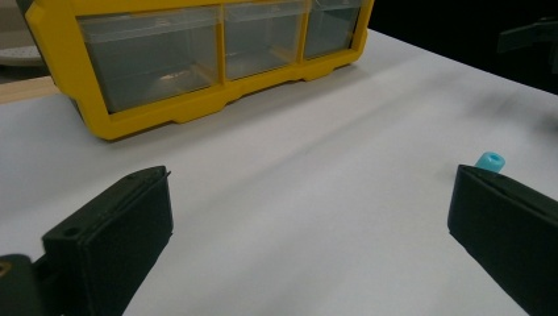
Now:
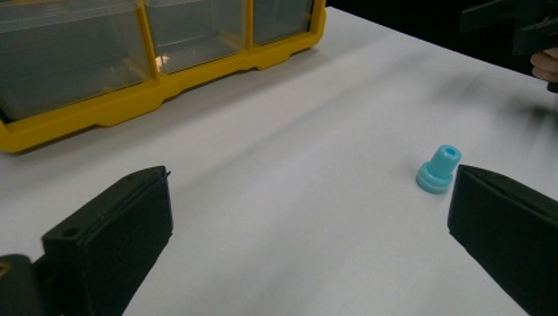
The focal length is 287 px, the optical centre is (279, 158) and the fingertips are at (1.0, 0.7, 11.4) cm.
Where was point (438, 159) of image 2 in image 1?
[483, 164]
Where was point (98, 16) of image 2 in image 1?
[185, 29]
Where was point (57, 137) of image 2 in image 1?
[139, 130]
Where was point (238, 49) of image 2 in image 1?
[290, 61]
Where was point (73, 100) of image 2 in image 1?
[155, 98]
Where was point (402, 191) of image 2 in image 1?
[446, 193]
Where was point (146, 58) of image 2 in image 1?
[217, 65]
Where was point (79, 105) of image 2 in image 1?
[160, 103]
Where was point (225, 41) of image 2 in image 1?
[277, 54]
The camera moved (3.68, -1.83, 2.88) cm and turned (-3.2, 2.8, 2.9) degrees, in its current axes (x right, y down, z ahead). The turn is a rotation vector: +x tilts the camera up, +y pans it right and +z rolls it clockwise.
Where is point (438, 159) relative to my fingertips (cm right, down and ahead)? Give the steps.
In image 1: (483, 164)
Lens distortion: small
Corrected for the turn = (483, 164) rotated by (3.2, -2.8, -2.9) degrees = (462, 138)
Disparity in x = 462 - 438 = 24 px
Pixels from centre = 462 - 279 = 183 px
Depth = (focal length * move right - pixels from centre * move ahead) / disparity = (287 * 3.68 - 183 * 2.88) / 24 = (1056.16 - 527.04) / 24 = 529.12 / 24 = 22.0 cm
Right of the camera = (x - centre x) * depth / focal length = (438 - 279) * 22.0 / 287 = 12.2 cm
Down from the camera = (y - centre y) * depth / focal length = (159 - 158) * 22.0 / 287 = 0.1 cm
Offset = (right, down, depth) - fingertips = (12.2, 0.1, 22.0) - (1.0, 0.7, 11.4) = (11.2, -0.6, 10.6) cm
Between the fingers? no
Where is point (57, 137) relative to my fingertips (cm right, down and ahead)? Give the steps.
In image 1: (139, 130)
Lens distortion: small
Corrected for the turn = (139, 130) rotated by (3.2, -2.8, -2.9) degrees = (119, 121)
Disparity in x = 119 - 57 = 62 px
Pixels from centre = 119 - 279 = -160 px
Depth = (focal length * move right - pixels from centre * move ahead) / disparity = (287 * 3.68 - (-160) * 2.88) / 62 = (1056.16 - (-460.8)) / 62 = 1516.96 / 62 = 24.5 cm
Right of the camera: about -19.2 cm
Down from the camera: about -1.8 cm
Offset = (right, down, depth) - fingertips = (-19.2, -1.8, 24.5) - (1.0, 0.7, 11.4) = (-20.2, -2.5, 13.1) cm
Between the fingers? no
